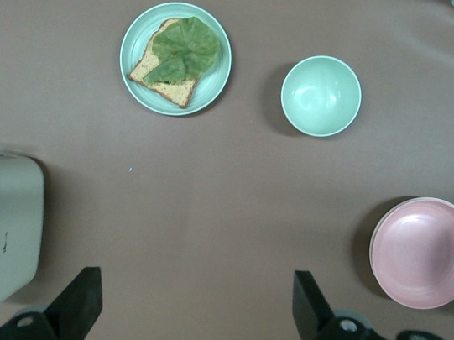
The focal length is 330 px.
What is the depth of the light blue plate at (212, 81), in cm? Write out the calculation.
Actual size ≈ 20.2 cm
Edges: (175, 2), (175, 115)
Size in pixels = 115 − 2 = 113 px
Distance from the camera = focal length × actual size / size in pixels = 330 × 20.2 / 113 = 59.0 cm
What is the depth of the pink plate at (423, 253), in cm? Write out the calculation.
Actual size ≈ 19.9 cm
Edges: (399, 302), (448, 202)
Size in pixels = √((448 − 399)² + (302 − 202)²) = 111 px
Distance from the camera = focal length × actual size / size in pixels = 330 × 19.9 / 111 = 59.2 cm
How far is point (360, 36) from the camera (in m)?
0.591
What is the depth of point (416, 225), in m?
0.587
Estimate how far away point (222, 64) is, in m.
0.587
